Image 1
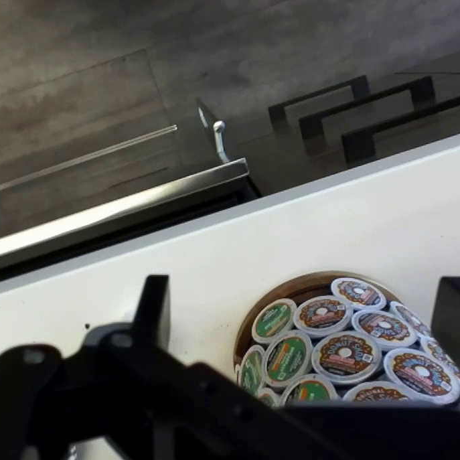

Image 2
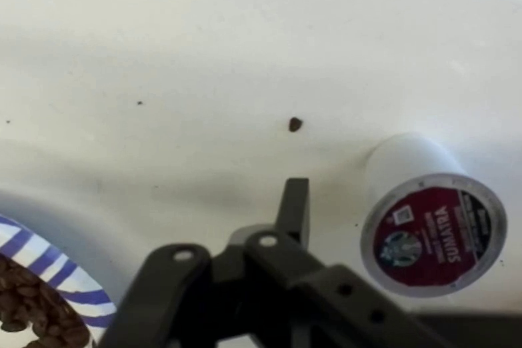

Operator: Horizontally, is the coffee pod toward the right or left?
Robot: Right
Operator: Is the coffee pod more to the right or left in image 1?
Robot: Right
